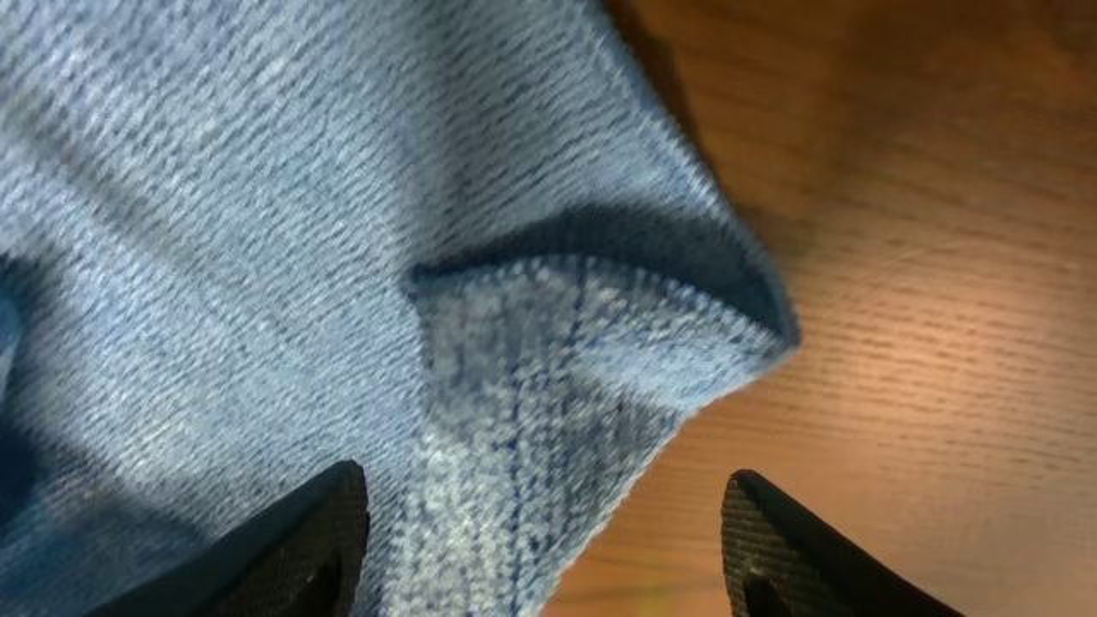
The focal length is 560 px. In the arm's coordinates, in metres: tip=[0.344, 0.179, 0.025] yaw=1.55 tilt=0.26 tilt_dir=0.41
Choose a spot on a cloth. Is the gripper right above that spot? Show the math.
Cloth: pixel (379, 249)
Spot straight below the gripper: (539, 486)
Error right in the image ≈ -0.026 m
Error up in the image ≈ 0.034 m
Image right, in the arm's axes = (cos(yaw), sin(yaw)) = (cos(1.55), sin(1.55)) = (0.021, 1.000)
Image up, in the arm's axes = (-sin(yaw), cos(yaw)) = (-1.000, 0.021)
Move = error right × image right + error up × image up = -0.026 × (0.021, 1.000) + 0.034 × (-1.000, 0.021) = (-0.035, -0.025) m
New position = tip + move = (0.344, 0.179) + (-0.035, -0.025) = (0.309, 0.154) m
Distance to move = √((-0.035)² + (-0.025)²) = 0.043 m
Lined up (within 0.02 m)? 0.043 ≥ 0.02, so no
